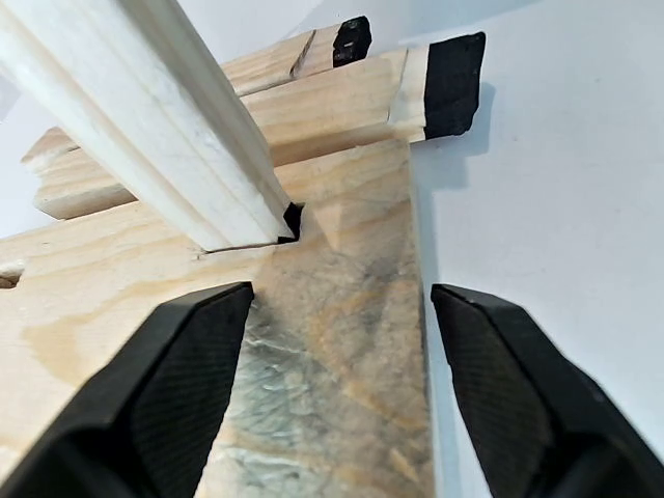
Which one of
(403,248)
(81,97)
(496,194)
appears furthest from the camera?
(496,194)

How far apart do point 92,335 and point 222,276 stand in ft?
0.169

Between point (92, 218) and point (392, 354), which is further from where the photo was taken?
point (92, 218)

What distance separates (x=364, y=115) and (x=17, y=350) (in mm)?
161

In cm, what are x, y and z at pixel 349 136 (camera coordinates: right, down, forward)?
(0.4, -5.3, 12.5)

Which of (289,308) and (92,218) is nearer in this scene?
(289,308)

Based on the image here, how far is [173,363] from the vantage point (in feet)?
0.200

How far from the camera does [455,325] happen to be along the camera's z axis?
7.9 cm

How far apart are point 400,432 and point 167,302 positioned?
0.204 ft

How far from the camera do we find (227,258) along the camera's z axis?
110mm

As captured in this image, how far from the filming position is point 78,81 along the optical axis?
65mm

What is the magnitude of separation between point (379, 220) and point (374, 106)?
5.8 centimetres

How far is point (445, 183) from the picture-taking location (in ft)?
0.464

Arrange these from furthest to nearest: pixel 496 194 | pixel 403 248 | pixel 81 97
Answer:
pixel 496 194, pixel 403 248, pixel 81 97

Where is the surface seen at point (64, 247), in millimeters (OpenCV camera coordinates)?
(-117, -10, 134)

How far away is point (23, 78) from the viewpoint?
0.066 meters

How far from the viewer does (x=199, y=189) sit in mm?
86

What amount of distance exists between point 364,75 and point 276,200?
0.252 feet

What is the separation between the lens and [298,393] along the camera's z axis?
0.087 m

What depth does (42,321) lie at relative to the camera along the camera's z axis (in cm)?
12.0

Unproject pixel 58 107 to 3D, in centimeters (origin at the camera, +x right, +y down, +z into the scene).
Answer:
(-6.3, -3.7, 7.0)
